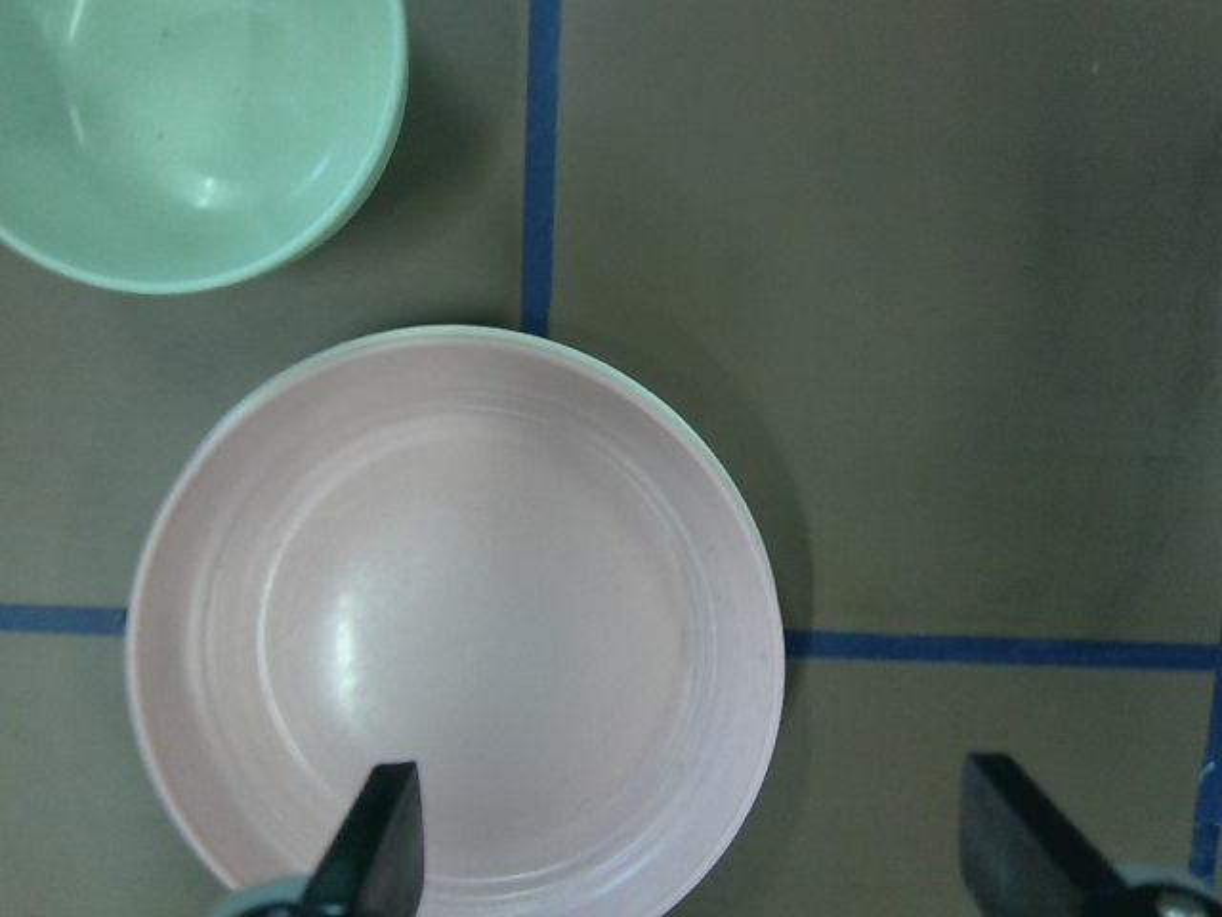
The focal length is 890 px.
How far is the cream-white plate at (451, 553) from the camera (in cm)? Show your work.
True size ≈ 20.2 cm
Opposite edges: (130, 621), (779, 621)
Size in pixels = 779 − 130 = 649 px
Distance = focal length × true size / size in pixels = 890 × 20.2 / 649 = 27.7 cm
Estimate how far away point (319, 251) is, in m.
0.292
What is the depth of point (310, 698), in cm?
30.1
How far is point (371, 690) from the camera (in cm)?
30.3
